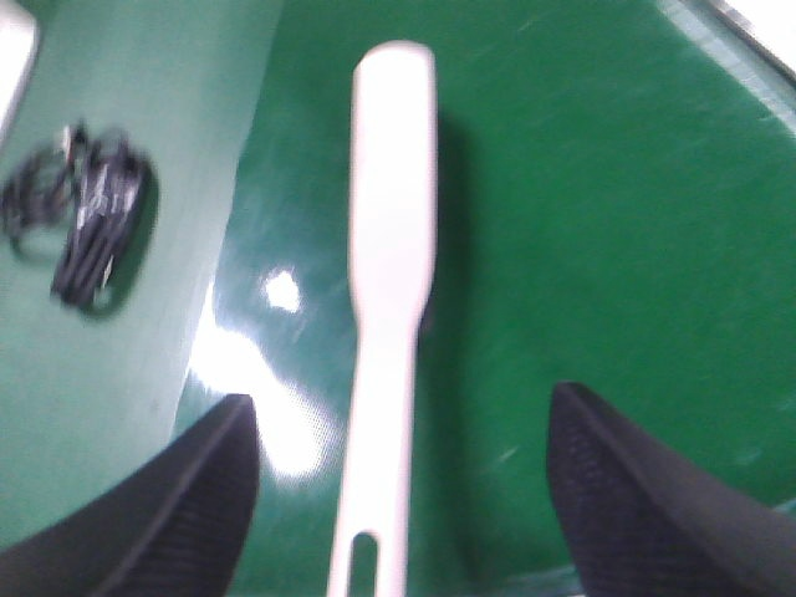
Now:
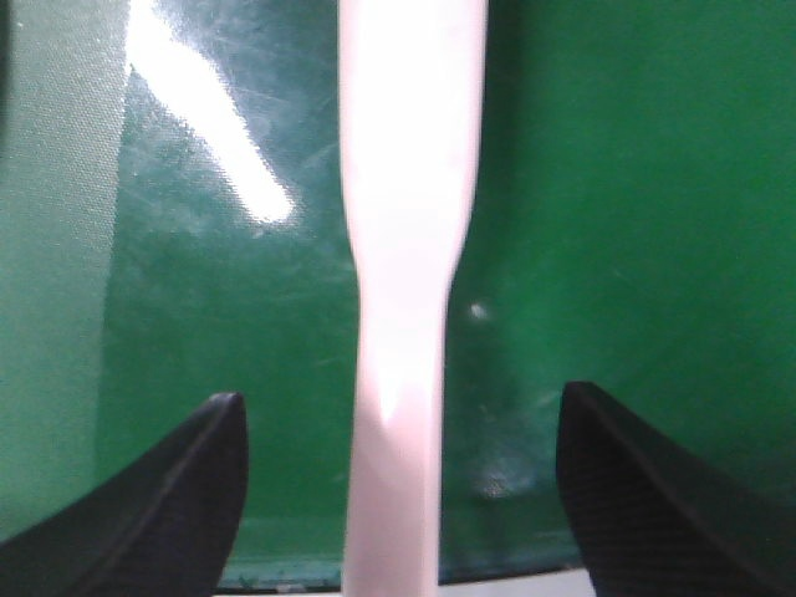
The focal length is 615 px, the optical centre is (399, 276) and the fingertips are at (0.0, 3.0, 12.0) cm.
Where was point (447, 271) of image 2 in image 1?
[416, 308]
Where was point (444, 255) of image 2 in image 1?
[414, 292]
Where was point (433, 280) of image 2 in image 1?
[406, 312]
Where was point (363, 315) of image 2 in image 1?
[361, 341]
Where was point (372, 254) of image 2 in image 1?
[368, 300]
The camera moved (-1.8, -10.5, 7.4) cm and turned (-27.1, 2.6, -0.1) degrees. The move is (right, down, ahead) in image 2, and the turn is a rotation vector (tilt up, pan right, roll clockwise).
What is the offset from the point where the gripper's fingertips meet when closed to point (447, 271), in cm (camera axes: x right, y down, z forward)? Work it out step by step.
Same point in image 1: (416, 308)
Lens distortion: small
Corrected for the turn = (416, 308) rotated by (27.1, -2.6, 0.1) degrees = (388, 1)
Disparity in y = 1 - 271 = -270 px
Pixels from centre = 1 - 276 = -275 px
Depth = (focal length * move down - pixels from centre * move ahead) / disparity = (615 * (-10.5) - (-275) * 7.4) / (-270) = (-6457.5 - (-2035)) / (-270) = -4422.5 / (-270) = 16.4 cm
Right of the camera = (x - centre x) * depth / focal length = (447 - 399) * 16.4 / 615 = 1.3 cm
Down from the camera = (y - centre y) * depth / focal length = (271 - 276) * 16.4 / 615 = -0.1 cm
Offset = (right, down, depth) - fingertips = (1.3, -0.1, 16.4) - (0.0, 3.0, 12.0) = (1.3, -3.1, 4.4) cm
Between the fingers? no
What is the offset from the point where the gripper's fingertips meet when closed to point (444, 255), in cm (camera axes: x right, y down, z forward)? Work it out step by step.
Same point in image 1: (414, 292)
Lens distortion: small
Corrected for the turn = (414, 292) rotated by (27.1, -2.6, 0.1) degrees = (386, -19)
Disparity in y = -19 - 255 = -274 px
Pixels from centre = -19 - 276 = -295 px
Depth = (focal length * move down - pixels from centre * move ahead) / disparity = (615 * (-10.5) - (-295) * 7.4) / (-274) = (-6457.5 - (-2183)) / (-274) = -4274.5 / (-274) = 15.6 cm
Right of the camera = (x - centre x) * depth / focal length = (444 - 399) * 15.6 / 615 = 1.1 cm
Down from the camera = (y - centre y) * depth / focal length = (255 - 276) * 15.6 / 615 = -0.5 cm
Offset = (right, down, depth) - fingertips = (1.1, -0.5, 15.6) - (0.0, 3.0, 12.0) = (1.1, -3.5, 3.6) cm
Between the fingers? no
